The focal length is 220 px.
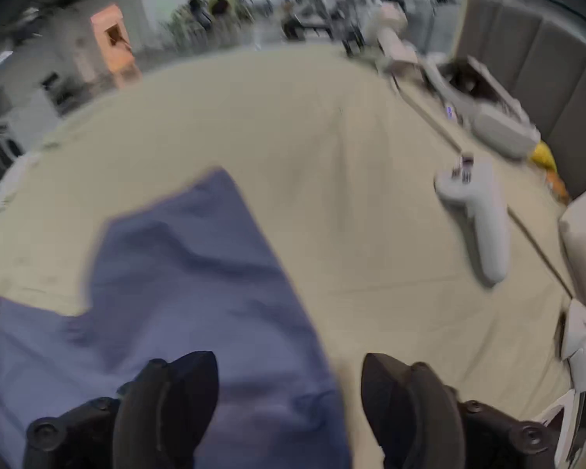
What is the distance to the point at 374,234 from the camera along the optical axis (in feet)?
0.676

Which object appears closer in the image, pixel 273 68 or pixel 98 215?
pixel 98 215

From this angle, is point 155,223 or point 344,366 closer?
point 344,366

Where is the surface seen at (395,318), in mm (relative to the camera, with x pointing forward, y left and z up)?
(164, -86, -68)

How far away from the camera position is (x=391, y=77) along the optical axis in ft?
1.476

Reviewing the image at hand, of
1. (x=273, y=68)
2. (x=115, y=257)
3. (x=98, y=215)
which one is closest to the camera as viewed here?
(x=115, y=257)

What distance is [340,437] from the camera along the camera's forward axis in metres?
0.114

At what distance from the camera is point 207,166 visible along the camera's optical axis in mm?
258

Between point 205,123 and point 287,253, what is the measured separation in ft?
0.889

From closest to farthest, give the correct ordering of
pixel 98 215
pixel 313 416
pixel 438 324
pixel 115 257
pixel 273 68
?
pixel 313 416 < pixel 438 324 < pixel 115 257 < pixel 98 215 < pixel 273 68

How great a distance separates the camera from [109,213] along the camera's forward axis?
22.4 centimetres

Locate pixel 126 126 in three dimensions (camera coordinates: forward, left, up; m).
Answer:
(0.348, 0.346, 0.239)

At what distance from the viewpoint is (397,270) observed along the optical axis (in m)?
0.187

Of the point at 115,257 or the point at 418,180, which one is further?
the point at 418,180

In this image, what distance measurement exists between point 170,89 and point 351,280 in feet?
1.968

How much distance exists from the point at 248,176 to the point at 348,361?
21.3 cm

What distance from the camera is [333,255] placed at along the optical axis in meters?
0.194

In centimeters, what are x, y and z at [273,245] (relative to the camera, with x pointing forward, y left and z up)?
(19.9, 1.8, -1.0)

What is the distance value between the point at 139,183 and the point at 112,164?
0.368 ft

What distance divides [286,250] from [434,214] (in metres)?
0.174

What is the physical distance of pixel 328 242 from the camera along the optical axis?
0.201 m

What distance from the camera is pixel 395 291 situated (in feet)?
0.577

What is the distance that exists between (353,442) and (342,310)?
110 mm
